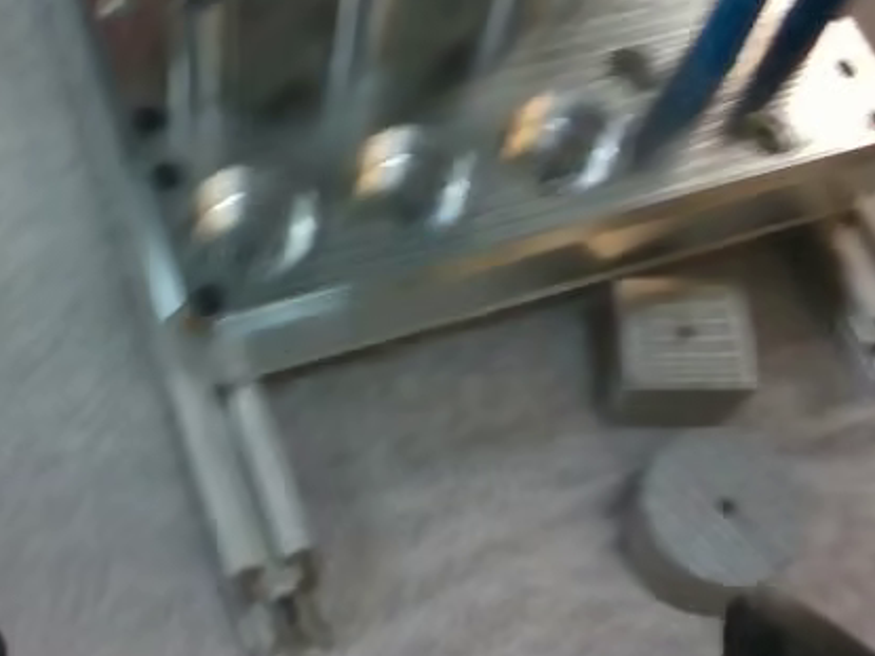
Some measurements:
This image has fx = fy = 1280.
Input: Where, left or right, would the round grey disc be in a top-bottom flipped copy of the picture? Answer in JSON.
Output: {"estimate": "right"}
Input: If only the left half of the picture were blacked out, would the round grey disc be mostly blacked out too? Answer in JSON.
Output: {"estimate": "no"}
